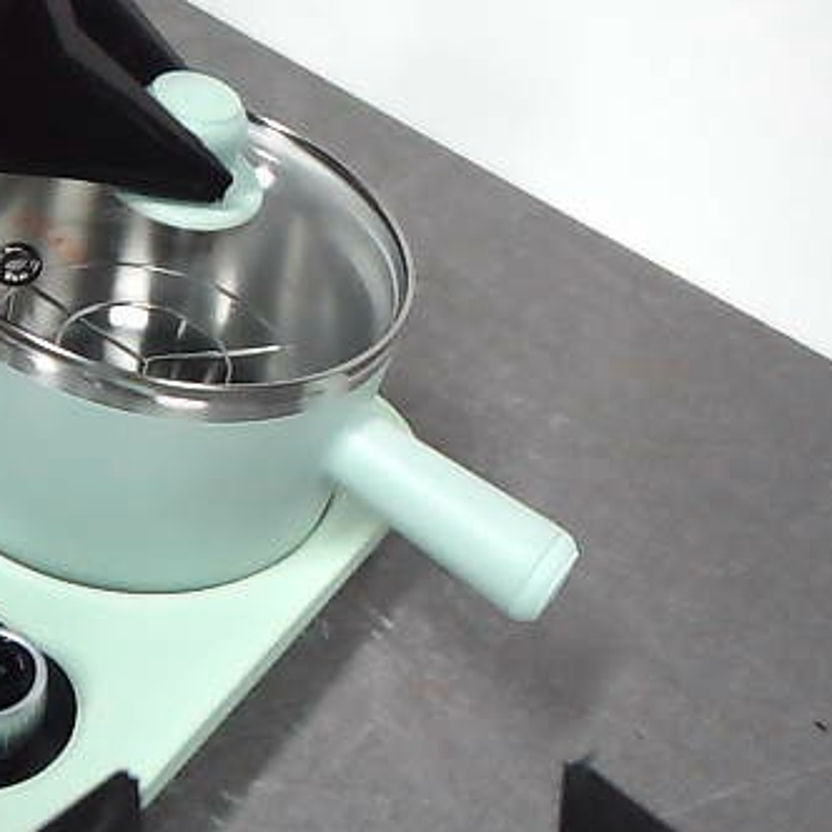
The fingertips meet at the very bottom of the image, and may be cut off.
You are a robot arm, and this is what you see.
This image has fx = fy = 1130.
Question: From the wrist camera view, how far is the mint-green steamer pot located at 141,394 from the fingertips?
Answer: 20.2 cm.

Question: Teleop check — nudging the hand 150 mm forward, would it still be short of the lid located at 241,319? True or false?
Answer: True.

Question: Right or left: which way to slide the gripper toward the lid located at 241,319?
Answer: Left.

